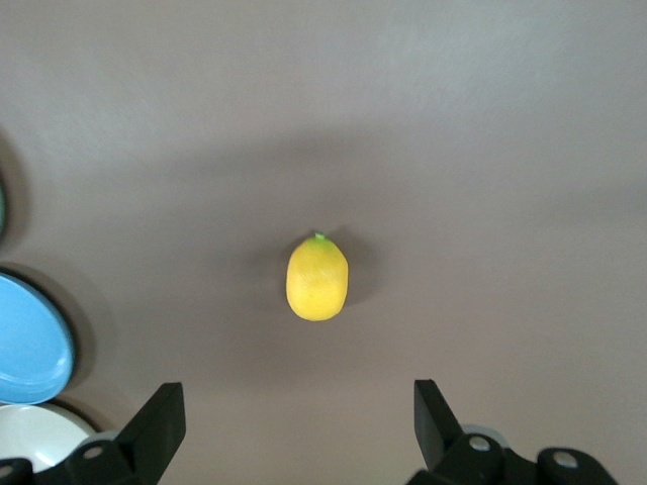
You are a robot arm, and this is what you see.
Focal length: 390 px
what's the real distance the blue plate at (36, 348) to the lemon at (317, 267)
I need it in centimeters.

41.8 cm

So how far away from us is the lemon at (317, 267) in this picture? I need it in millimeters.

367 mm

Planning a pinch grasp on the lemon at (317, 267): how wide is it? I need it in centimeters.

5.8 cm

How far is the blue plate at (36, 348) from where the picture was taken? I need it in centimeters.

51.2 cm

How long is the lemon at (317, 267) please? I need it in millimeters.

86 mm

